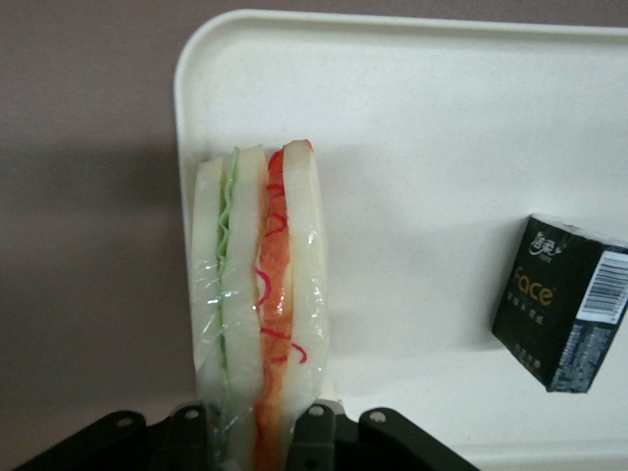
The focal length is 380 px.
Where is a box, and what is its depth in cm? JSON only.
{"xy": [569, 302], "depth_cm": 17.6}
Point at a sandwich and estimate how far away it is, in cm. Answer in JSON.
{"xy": [261, 294], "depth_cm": 11.8}
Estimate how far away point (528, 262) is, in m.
0.204
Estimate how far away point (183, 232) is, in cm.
20.1
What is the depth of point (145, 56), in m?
0.176
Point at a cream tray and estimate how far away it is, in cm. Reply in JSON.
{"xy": [442, 118], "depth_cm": 19.3}
